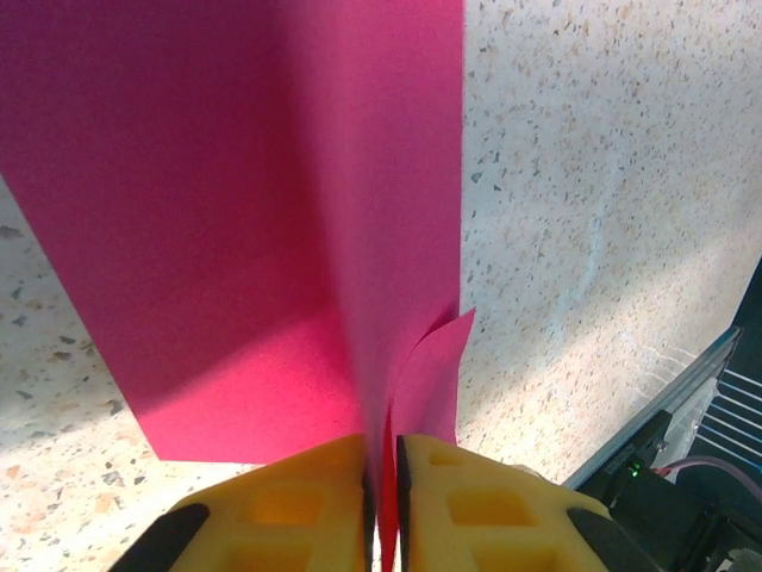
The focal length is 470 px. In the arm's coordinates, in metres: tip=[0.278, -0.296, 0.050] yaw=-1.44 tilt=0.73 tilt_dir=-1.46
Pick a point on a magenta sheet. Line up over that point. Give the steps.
Magenta sheet: at (231, 173)
Where the gripper would land: (296, 374)
Gap right in the picture ≈ -0.008 m
Gap up in the picture ≈ 0.052 m
Picture right, in the arm's axes = (cos(yaw), sin(yaw)) = (cos(-1.44), sin(-1.44)) = (0.130, -0.991)
Picture up, in the arm's axes = (-sin(yaw), cos(yaw)) = (0.991, 0.130)
Move = gap right * picture right + gap up * picture up = -0.008 * (0.130, -0.991) + 0.052 * (0.991, 0.130) = (0.050, 0.015) m
New position = tip + move = (0.278, -0.296) + (0.050, 0.015) = (0.328, -0.281) m
Length of the move = sqrt(0.050^2 + 0.015^2) = 0.052 m
Already lined up (within 0.02 m)? 0.052 >= 0.02, so no
